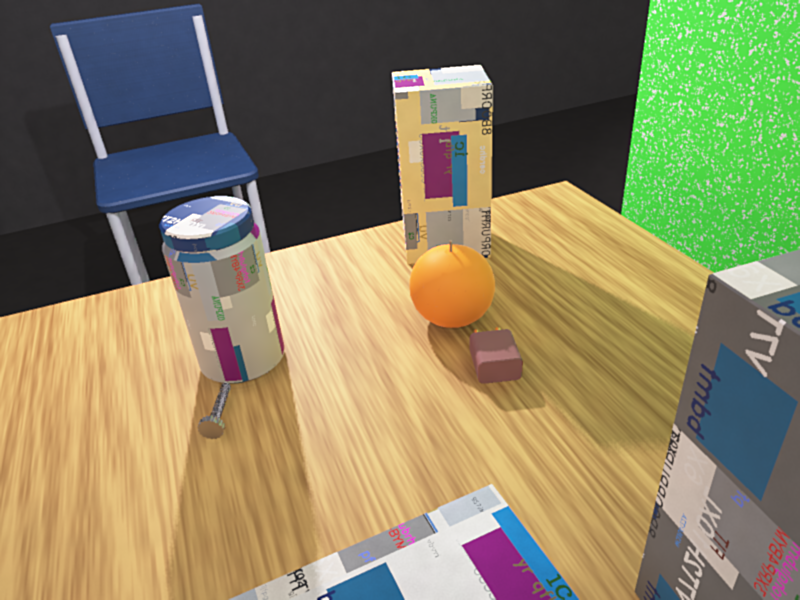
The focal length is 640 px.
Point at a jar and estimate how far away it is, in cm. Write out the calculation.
Location: (223, 288)
Edges: (198, 199), (254, 379)
Size in the image = sqrt((254 - 198)^2 + (379 - 199)^2) = 189 px
Real size ≈ 15.0 cm
Depth = focal length * real size / size in the image = 640 * 15.0 / 189 = 50.8 cm
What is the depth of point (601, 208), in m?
0.74
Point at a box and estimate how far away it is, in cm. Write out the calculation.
Location: (444, 158)
Edges: (399, 167), (491, 161)
Size in the image = sqrt((491 - 399)^2 + (167 - 161)^2) = 92 px
Real size ≈ 8.8 cm
Depth = focal length * real size / size in the image = 640 * 8.8 / 92 = 61.2 cm
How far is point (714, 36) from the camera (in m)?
0.67
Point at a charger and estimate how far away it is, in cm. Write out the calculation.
Location: (495, 356)
Edges: (493, 330), (499, 381)
Size in the image = sqrt((499 - 493)^2 + (381 - 330)^2) = 51 px
Real size ≈ 4.3 cm
Depth = focal length * real size / size in the image = 640 * 4.3 / 51 = 54.0 cm
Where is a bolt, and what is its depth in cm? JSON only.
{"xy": [213, 422], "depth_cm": 46.7}
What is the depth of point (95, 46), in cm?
185.1
